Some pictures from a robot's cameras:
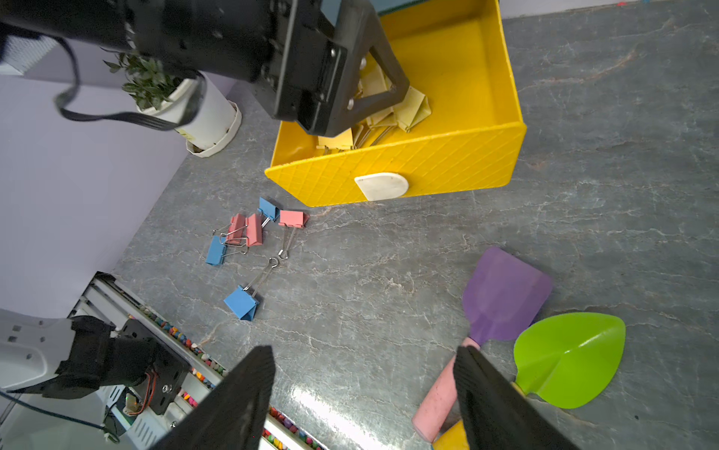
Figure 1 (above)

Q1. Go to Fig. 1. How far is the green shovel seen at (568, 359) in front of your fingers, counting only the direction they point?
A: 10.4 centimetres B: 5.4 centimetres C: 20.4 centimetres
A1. A

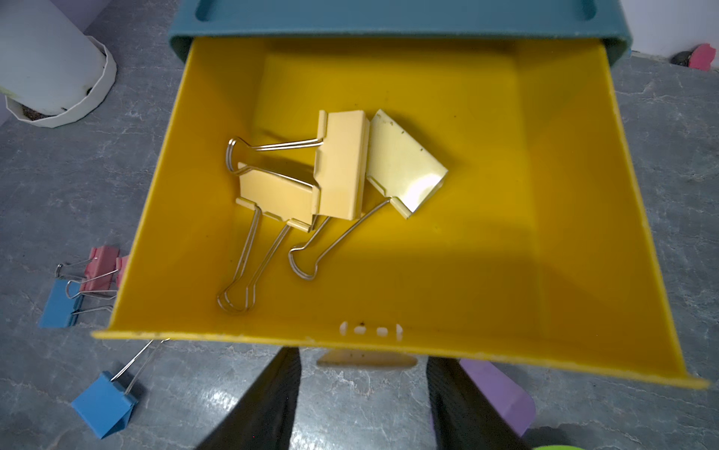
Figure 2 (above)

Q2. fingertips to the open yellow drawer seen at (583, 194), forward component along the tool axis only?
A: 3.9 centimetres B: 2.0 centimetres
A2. A

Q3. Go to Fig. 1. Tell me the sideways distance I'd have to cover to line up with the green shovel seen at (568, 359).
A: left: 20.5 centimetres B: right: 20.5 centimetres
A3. B

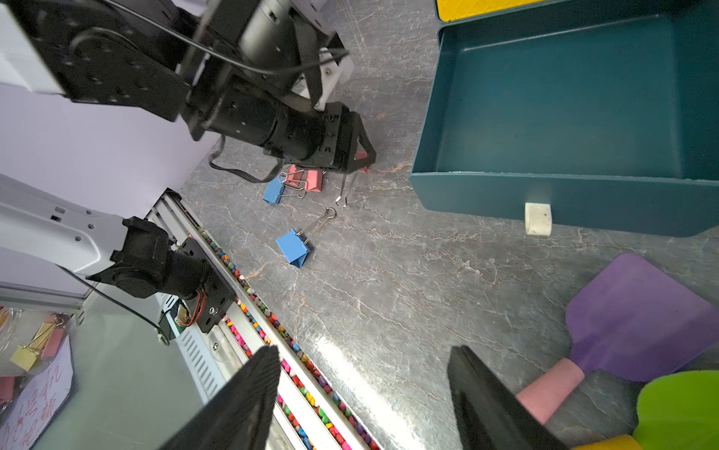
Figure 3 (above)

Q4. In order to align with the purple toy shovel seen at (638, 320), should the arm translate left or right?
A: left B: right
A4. B

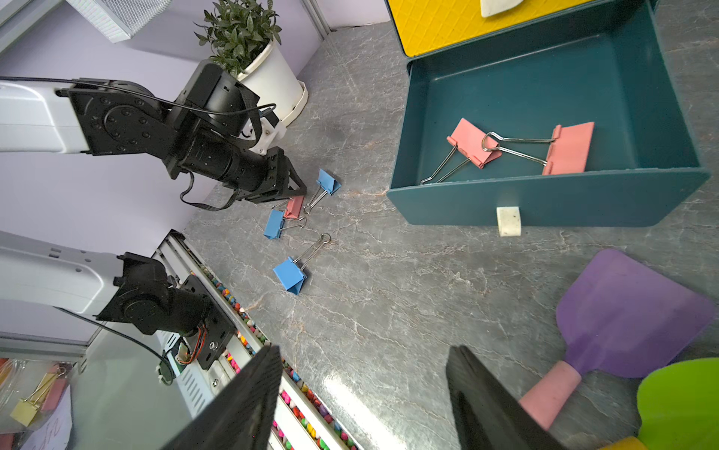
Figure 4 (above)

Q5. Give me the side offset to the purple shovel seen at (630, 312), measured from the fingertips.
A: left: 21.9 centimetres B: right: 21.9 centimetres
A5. B

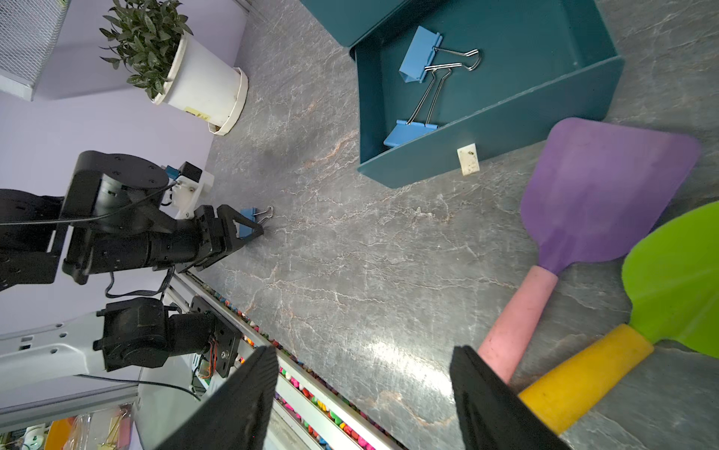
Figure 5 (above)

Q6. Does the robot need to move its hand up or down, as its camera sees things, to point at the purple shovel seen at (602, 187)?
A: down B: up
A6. B

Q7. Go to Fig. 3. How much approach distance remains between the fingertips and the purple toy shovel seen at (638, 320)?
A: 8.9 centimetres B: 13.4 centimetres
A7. A

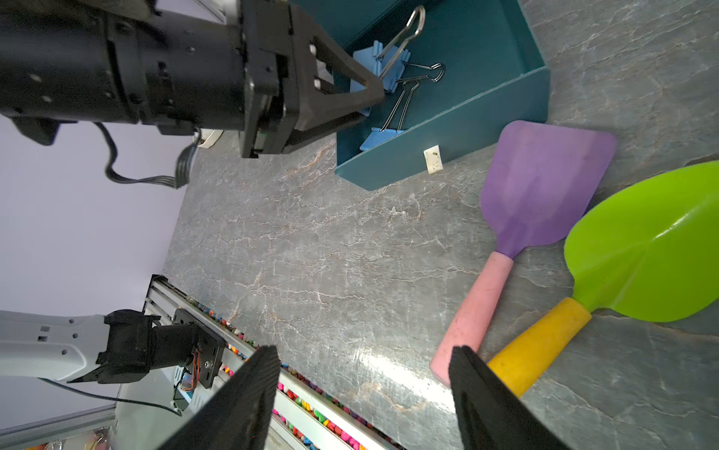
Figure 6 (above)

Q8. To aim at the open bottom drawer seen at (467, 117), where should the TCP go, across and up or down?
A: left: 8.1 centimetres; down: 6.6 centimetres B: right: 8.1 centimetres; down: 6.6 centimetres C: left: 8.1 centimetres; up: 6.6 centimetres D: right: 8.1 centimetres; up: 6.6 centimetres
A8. D

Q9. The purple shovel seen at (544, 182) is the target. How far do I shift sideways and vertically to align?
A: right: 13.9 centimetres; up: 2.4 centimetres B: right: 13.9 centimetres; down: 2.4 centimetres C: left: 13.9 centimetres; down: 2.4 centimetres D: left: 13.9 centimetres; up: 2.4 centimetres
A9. A

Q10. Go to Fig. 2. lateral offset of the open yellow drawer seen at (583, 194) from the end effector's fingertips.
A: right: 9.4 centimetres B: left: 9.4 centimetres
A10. A

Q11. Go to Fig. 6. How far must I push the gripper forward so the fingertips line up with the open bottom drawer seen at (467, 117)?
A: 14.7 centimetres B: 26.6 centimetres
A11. A

